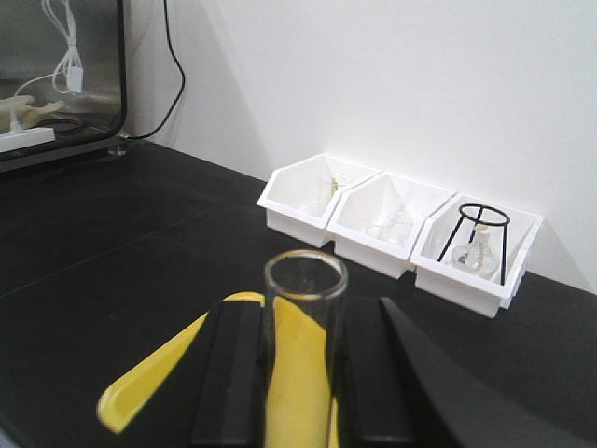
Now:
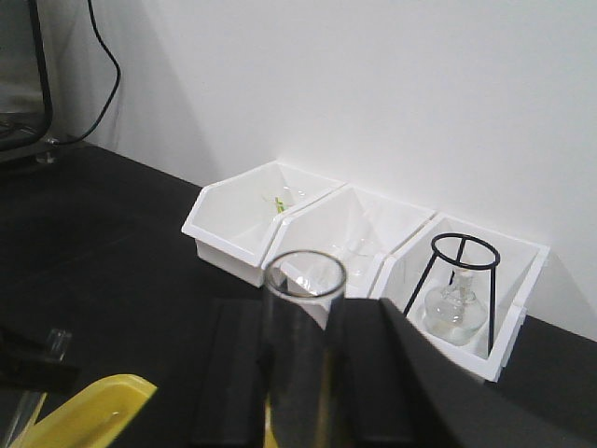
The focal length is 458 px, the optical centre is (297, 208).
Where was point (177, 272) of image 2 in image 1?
[254, 236]
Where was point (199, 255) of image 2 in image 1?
[268, 224]
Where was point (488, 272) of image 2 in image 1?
[501, 228]
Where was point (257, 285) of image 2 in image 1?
[319, 245]
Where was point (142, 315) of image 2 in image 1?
[238, 262]
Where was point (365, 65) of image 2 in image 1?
[402, 78]
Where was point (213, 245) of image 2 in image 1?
[286, 213]
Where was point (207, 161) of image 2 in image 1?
[259, 154]
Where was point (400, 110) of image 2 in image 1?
[430, 112]
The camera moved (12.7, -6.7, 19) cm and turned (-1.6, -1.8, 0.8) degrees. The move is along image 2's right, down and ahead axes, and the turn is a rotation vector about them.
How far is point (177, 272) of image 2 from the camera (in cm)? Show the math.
In image 1: (254, 236)
Lens distortion: small
Corrected for the turn = (254, 236) rotated by (1.6, 1.8, -0.8) degrees = (269, 224)
Parallax in x = 269 - 177 = 92 px
Pixels from centre = 269 - 297 = -28 px
Depth = (focal length * move right - pixels from centre * move ahead) / parallax = (458 * 12.7 - (-28) * 19) / 92 = (5816.6 - (-532)) / 92 = 6348.6 / 92 = 69.0 cm
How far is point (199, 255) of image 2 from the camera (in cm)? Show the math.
In image 1: (268, 224)
Lens distortion: small
Corrected for the turn = (268, 224) rotated by (1.6, 1.8, -0.8) degrees = (283, 211)
Parallax in x = 283 - 199 = 84 px
Pixels from centre = 283 - 297 = -14 px
Depth = (focal length * move right - pixels from centre * move ahead) / parallax = (458 * 12.7 - (-14) * 19) / 84 = (5816.6 - (-266)) / 84 = 6082.6 / 84 = 72.4 cm
